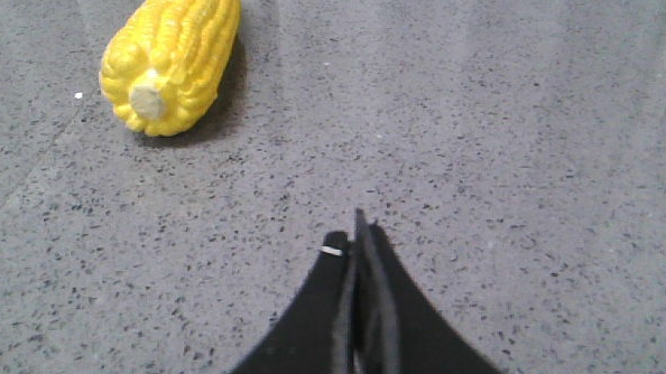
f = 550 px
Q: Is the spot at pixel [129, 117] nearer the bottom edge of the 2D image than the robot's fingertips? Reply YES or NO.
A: NO
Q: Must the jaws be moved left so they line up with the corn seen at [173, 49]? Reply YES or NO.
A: YES
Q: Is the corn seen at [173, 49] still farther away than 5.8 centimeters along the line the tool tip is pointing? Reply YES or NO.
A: YES
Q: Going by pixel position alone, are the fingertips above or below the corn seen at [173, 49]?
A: below
